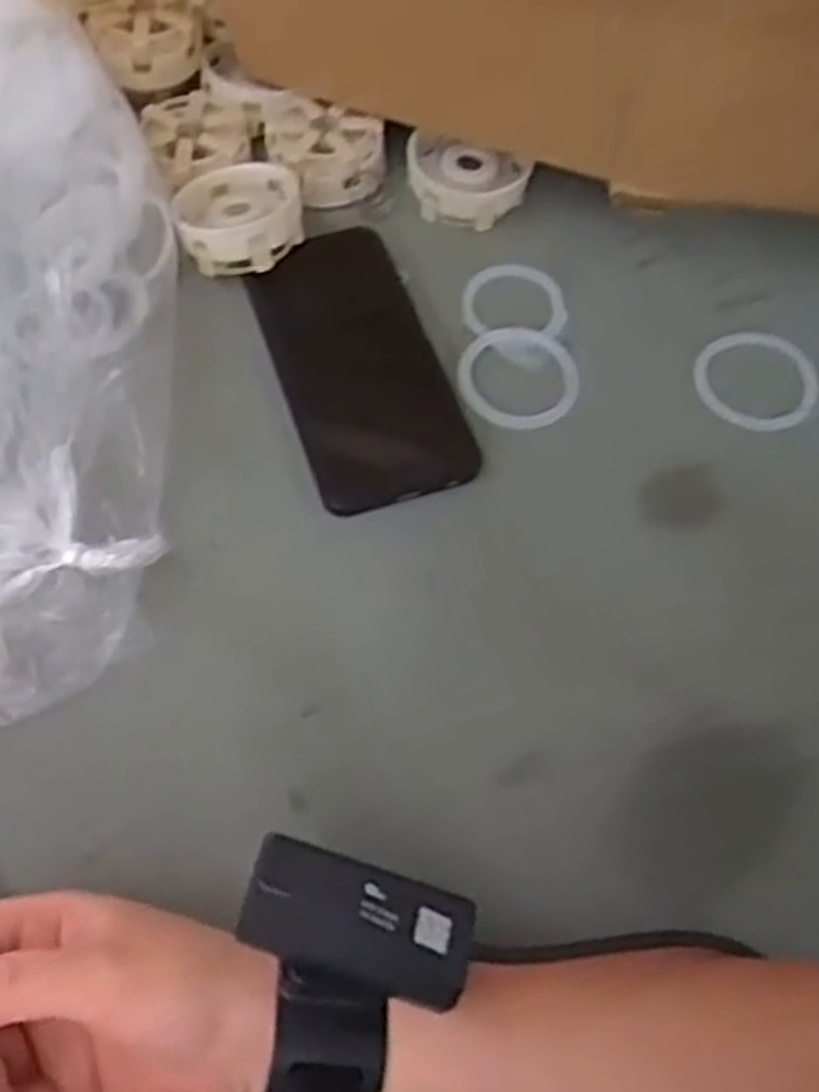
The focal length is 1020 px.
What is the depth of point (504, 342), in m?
0.505
